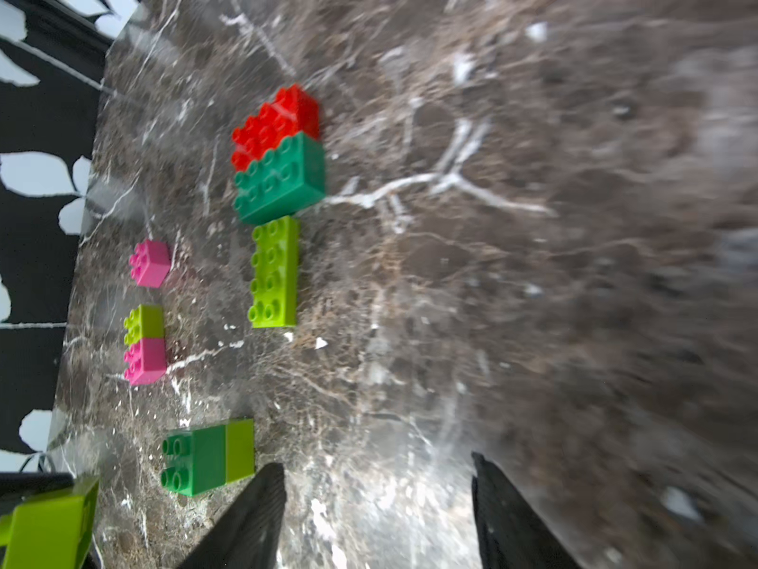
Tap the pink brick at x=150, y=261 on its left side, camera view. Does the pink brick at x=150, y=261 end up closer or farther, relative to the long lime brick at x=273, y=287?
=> closer
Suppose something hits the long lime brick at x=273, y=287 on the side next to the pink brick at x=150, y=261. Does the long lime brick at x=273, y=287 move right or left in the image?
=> right
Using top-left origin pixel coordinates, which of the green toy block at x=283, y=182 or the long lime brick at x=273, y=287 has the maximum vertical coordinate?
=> the long lime brick
